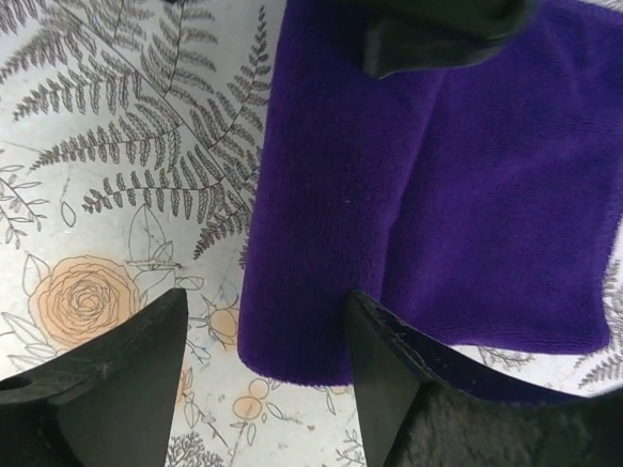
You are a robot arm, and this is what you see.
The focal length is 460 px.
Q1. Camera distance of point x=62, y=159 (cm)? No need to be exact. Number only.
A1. 16

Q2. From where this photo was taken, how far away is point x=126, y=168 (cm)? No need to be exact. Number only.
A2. 17

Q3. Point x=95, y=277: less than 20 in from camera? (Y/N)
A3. Y

